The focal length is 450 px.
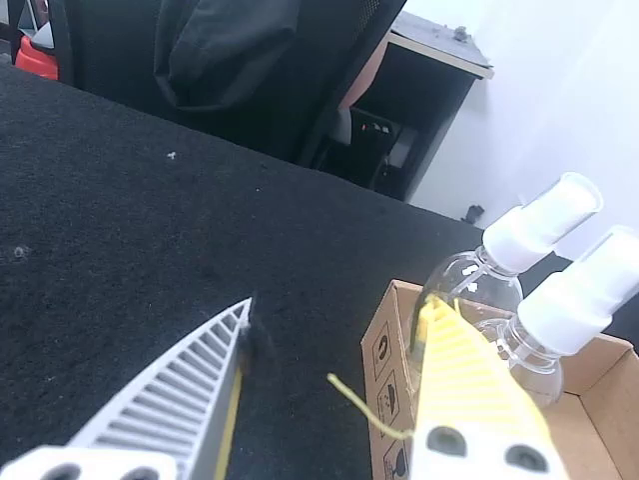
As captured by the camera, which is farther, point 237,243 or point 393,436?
point 237,243

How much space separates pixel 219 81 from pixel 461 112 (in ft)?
5.35

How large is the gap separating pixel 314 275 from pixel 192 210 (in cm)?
10.6

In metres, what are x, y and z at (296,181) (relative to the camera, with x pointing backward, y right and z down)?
(-0.432, -0.012, -0.051)

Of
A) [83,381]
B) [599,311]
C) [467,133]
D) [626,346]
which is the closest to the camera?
[599,311]

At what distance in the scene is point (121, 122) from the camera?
42.0 centimetres

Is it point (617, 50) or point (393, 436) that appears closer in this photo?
point (393, 436)

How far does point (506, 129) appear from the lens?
1733 millimetres

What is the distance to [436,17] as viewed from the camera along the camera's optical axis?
212.1cm

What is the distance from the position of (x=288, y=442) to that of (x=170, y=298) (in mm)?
108

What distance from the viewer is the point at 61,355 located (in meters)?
0.22

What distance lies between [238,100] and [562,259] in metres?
0.43

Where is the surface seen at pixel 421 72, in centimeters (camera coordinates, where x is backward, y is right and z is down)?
(-181.5, 45.1, -64.5)

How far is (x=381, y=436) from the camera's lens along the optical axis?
225 millimetres

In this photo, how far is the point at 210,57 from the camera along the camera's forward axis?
1.793ft

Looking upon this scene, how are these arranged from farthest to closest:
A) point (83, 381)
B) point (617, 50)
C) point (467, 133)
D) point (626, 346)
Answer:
1. point (467, 133)
2. point (617, 50)
3. point (626, 346)
4. point (83, 381)

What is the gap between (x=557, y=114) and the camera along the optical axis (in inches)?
58.24

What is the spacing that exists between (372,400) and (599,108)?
139.0 cm

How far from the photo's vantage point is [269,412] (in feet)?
0.76

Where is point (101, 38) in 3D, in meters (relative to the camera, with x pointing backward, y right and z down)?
(-0.651, -0.296, -0.280)

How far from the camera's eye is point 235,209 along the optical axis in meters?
0.37

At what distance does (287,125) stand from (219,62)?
0.648ft

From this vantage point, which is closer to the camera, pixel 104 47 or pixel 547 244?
pixel 547 244
